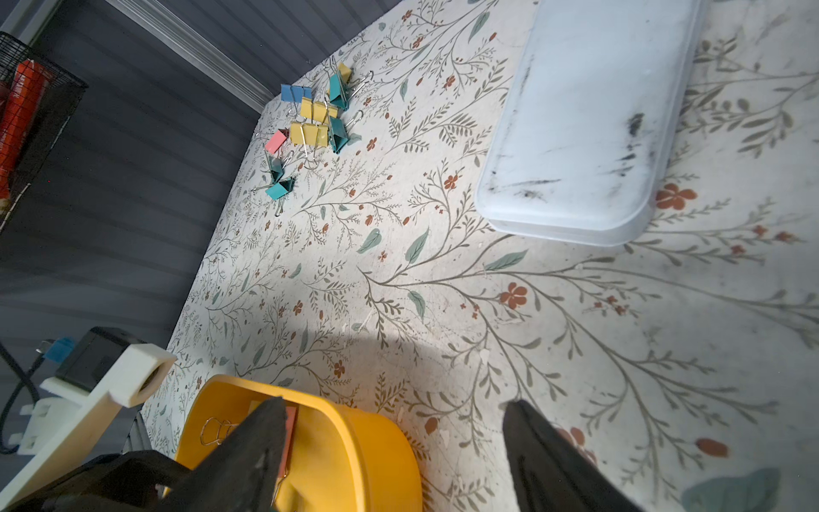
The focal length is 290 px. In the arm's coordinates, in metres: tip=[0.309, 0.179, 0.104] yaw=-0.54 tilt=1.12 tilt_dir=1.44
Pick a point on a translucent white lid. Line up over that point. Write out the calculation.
Translucent white lid: at (585, 115)
Spot straight below the gripper: (506, 418)
Offset right in the picture ≈ 0.081 m
Offset up in the picture ≈ 0.133 m
Picture right, in the arm's axes = (cos(yaw), sin(yaw)) = (cos(-0.54), sin(-0.54)) = (0.858, -0.514)
Picture up, in the arm's axes = (-sin(yaw), cos(yaw)) = (0.514, 0.858)
Move = offset right × picture right + offset up × picture up = 0.081 × (0.858, -0.514) + 0.133 × (0.514, 0.858) = (0.138, 0.072) m
New position = tip + move = (0.309, 0.179) + (0.138, 0.072) = (0.447, 0.251) m
Distance to move = √(0.138² + 0.072²) = 0.156 m
Lined up already (within 0.02 m)? 0.156 ≥ 0.02, so no
